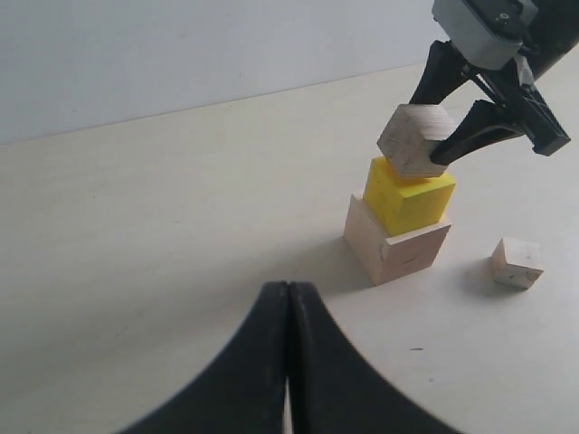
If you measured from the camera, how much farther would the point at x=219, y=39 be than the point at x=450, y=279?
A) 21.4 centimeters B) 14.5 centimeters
B
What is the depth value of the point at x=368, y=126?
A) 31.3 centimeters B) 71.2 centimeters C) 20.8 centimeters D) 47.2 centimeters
B
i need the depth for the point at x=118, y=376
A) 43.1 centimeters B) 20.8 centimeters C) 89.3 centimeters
A
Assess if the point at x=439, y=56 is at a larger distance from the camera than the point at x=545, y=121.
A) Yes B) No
A
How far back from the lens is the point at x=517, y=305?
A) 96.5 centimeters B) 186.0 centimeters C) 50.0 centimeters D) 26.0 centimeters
C
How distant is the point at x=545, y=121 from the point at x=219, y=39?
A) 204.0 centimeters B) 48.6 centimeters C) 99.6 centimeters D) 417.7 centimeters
B
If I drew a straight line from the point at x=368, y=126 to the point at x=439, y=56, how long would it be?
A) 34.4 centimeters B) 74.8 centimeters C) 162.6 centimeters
A
